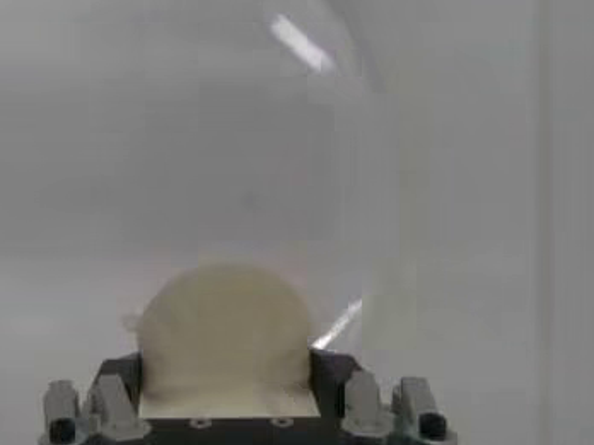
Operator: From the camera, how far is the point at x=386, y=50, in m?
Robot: 0.377 m or so.
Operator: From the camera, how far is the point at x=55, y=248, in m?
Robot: 0.284 m or so.
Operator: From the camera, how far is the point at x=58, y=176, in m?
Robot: 0.284 m or so.
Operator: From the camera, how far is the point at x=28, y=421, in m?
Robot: 0.277 m or so.
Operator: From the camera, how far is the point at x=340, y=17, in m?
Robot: 0.362 m or so.
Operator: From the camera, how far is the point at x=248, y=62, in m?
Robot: 0.327 m or so.
